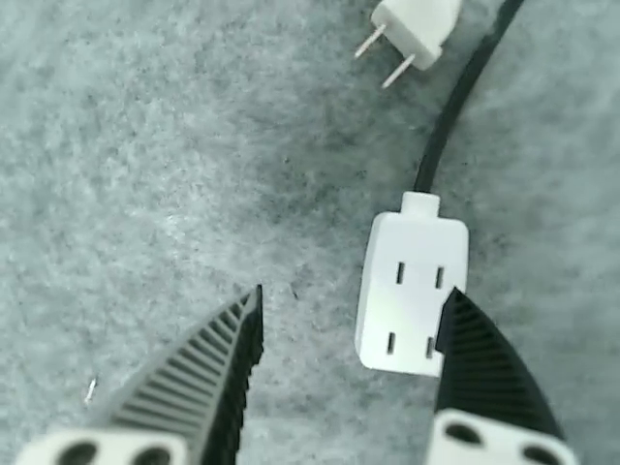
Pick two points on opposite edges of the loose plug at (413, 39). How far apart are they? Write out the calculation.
Real size ≈ 2.5 cm
Opposite edges: (371, 19), (441, 52)
Size in the image = sqrt((441 - 371)^2 + (52 - 19)^2) = 77 px
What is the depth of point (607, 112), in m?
0.141
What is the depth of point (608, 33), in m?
0.138
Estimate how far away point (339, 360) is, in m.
0.158
